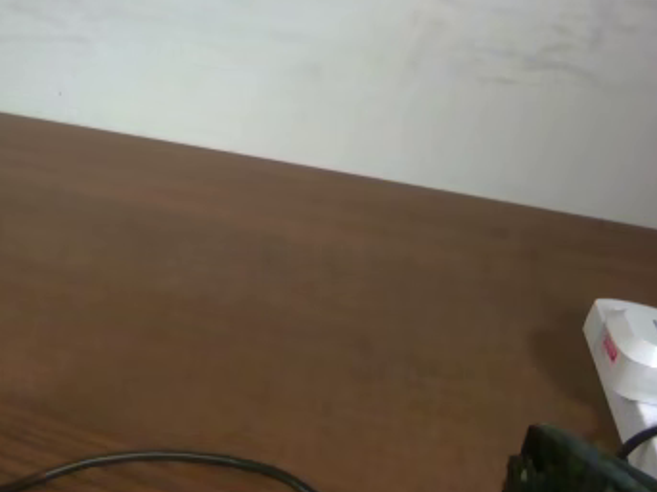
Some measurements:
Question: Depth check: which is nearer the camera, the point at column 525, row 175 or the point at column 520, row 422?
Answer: The point at column 520, row 422 is closer.

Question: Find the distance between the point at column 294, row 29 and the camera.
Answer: Roughly 57.0cm from the viewpoint.

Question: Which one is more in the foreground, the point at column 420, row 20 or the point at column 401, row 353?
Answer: The point at column 401, row 353 is closer to the camera.

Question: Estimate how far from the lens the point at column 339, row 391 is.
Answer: Depth: 36.3cm.

